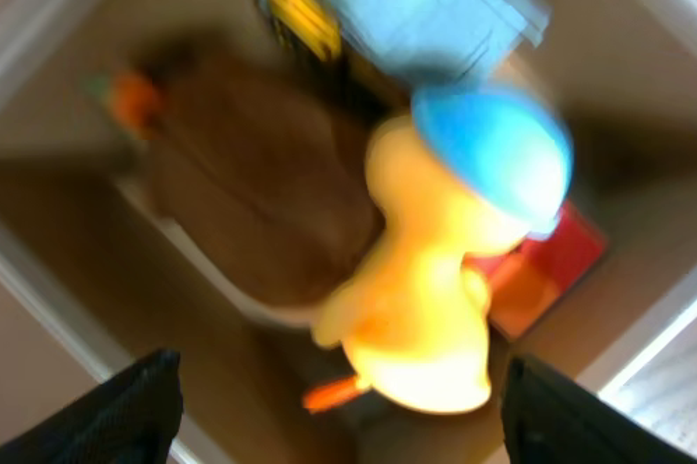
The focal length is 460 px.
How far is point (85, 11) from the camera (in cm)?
13.8
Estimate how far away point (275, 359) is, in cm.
21.7
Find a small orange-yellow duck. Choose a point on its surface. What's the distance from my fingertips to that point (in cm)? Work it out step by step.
Where the fingertips would meet: at (329, 374), depth ≈ 9.5 cm
Small orange-yellow duck: at (468, 161), depth ≈ 11.8 cm
Forward = object depth − fingertip depth = 11.8 − 9.5 = 2.3 cm
Right of the fingertips ≈ 3.6 cm
Down from the fingertips ≈ -4.7 cm
Total distance = √(forward² + right² + down²) = √(2.3² + 3.6² + (-4.7)²) = 6.4 cm
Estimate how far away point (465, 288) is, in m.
0.134
